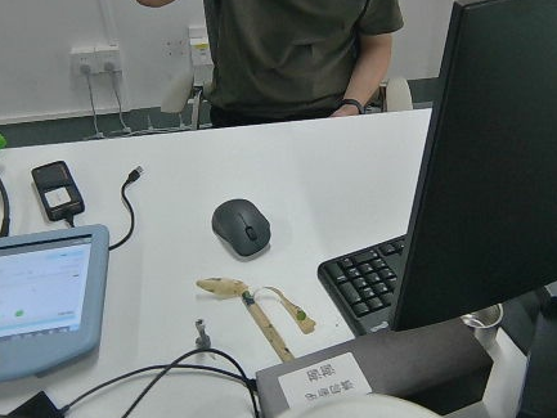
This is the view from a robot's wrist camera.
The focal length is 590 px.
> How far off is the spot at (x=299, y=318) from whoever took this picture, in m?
The spot at (x=299, y=318) sits about 0.729 meters away.
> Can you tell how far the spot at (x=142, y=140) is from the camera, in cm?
Looks like 104.9 centimeters.
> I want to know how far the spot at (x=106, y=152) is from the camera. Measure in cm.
102.3 centimeters.
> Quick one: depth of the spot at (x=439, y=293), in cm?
Depth: 52.1 centimeters.
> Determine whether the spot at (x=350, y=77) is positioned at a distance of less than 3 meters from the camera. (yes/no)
yes
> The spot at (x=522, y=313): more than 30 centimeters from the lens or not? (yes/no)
yes
